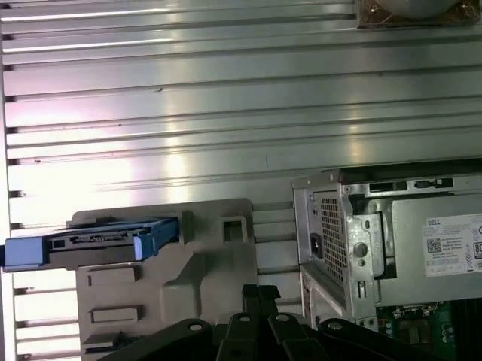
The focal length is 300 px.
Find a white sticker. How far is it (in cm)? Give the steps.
Pixel: (453, 238)
Opposite edges: (451, 216), (456, 273)
Apparent span = √((456 - 451)² + (273 - 216)²) = 57 px
Real span ≈ 4.2 cm
Distance from the camera = focal length × real span / apparent span = 300 × 4.2 / 57 = 22.1 cm
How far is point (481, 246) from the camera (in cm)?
21.7
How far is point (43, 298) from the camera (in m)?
0.364
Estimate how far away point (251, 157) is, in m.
0.377
